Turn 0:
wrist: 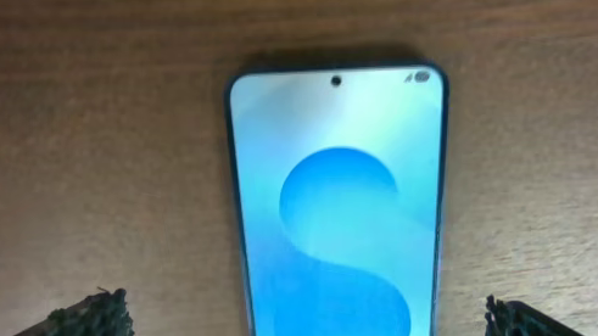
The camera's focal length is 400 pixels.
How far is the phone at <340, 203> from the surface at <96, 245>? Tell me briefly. That's roughly 0.101 m.
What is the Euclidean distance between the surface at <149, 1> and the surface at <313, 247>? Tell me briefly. Close to 0.105 m.
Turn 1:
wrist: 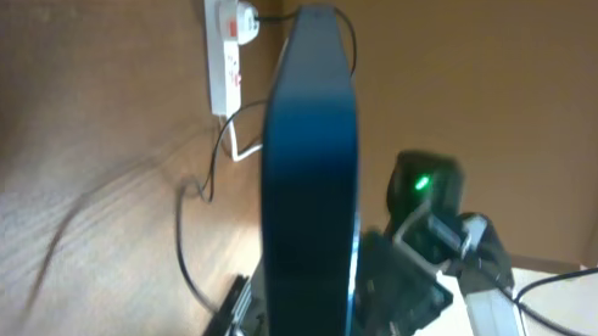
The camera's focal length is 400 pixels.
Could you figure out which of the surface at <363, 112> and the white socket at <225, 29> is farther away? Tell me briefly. The surface at <363, 112> is farther.
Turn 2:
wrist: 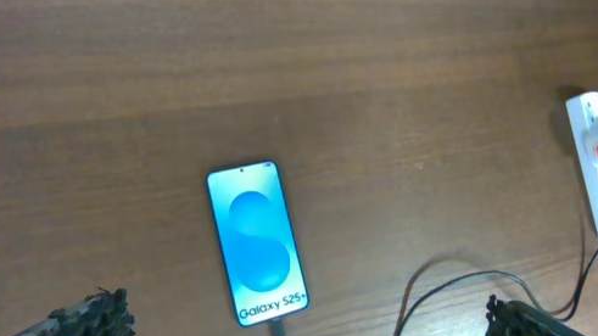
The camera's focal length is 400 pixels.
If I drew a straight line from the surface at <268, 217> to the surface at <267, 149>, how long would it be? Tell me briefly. It comes to 0.075 m.
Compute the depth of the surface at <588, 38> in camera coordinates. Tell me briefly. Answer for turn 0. I'd say 0.139 m.
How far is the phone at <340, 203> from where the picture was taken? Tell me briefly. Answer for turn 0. Close to 0.147 m.
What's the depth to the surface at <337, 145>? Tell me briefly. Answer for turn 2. 0.457 m or so.
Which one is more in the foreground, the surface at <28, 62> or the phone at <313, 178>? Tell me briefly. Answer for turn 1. The phone at <313, 178> is in front.
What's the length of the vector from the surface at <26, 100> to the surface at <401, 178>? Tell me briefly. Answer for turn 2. Best guess: 0.397 m.
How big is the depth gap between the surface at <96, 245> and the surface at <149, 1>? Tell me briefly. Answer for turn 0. Just about 0.025 m.
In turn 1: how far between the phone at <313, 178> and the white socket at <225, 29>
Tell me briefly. Approximately 0.503 m.
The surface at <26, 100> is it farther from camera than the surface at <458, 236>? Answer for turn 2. nope
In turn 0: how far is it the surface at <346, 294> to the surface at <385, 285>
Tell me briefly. The distance is about 0.016 m.
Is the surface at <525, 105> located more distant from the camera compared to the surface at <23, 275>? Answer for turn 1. yep
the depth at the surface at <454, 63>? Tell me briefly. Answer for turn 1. The camera is 0.838 m from the surface at <454, 63>.
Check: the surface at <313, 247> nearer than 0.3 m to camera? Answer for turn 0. yep
